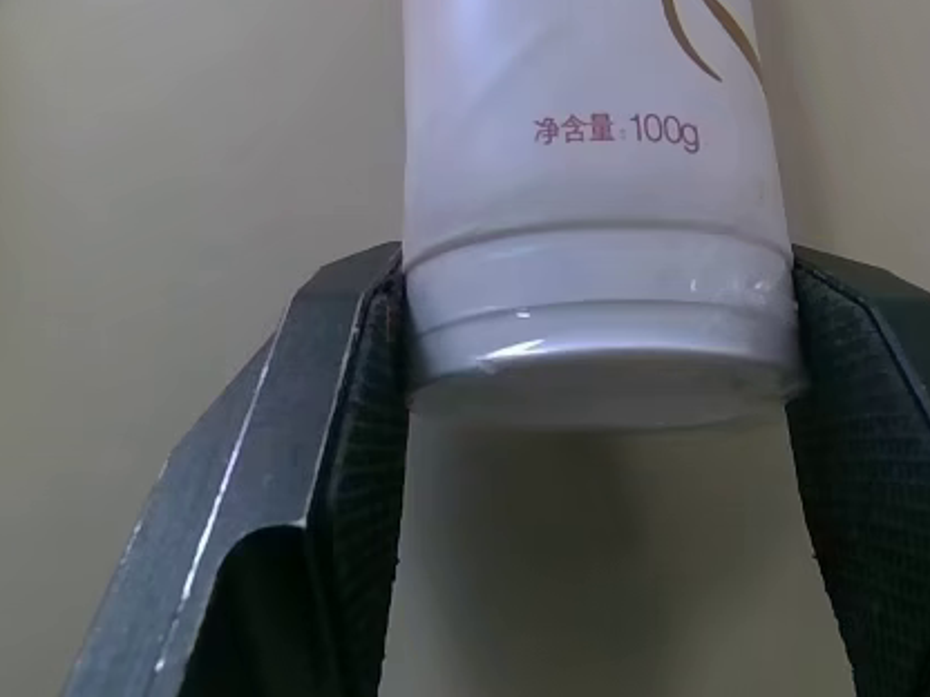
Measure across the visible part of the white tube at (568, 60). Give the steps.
Actual size ~ 3.8 cm
Edge pixels: (407, 65), (756, 56)
Apparent size = sqrt((756 - 407)**2 + (65 - 56)**2) = 349 px
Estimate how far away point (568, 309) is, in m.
0.08
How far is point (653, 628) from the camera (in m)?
0.09
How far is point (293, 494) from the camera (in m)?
0.06
